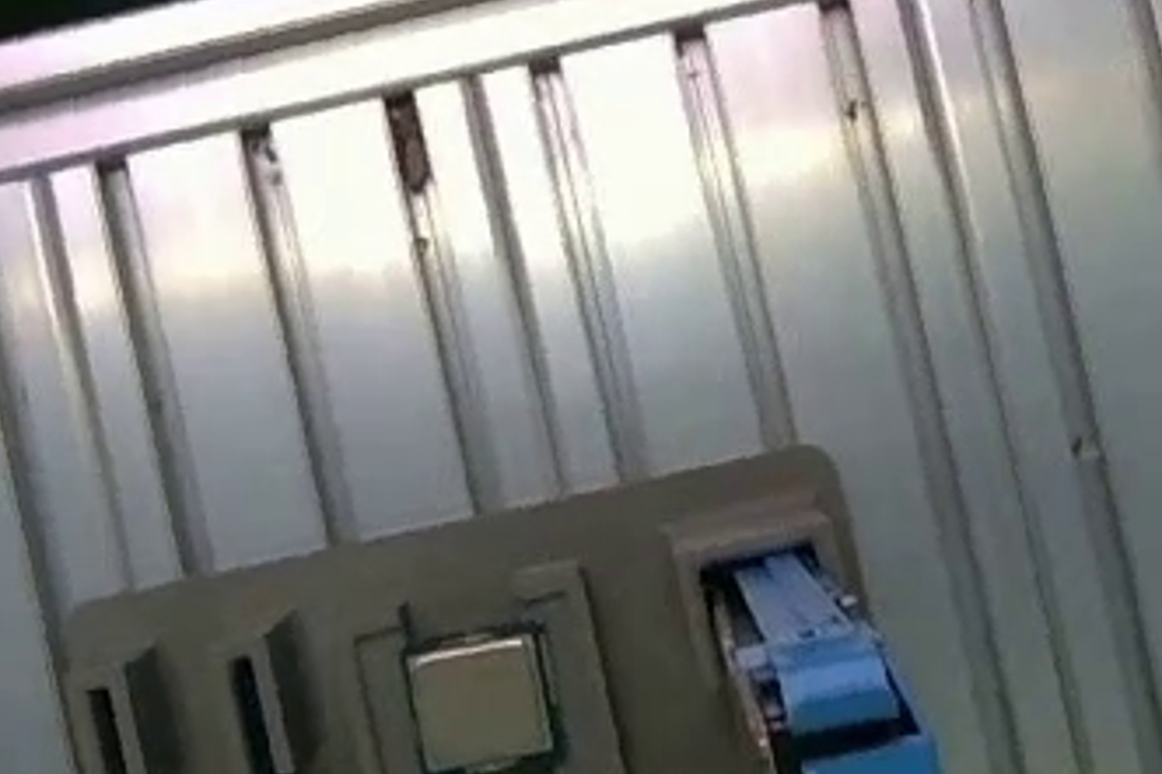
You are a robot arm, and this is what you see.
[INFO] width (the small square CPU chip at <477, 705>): 34 mm
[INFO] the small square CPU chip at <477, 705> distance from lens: 349 mm
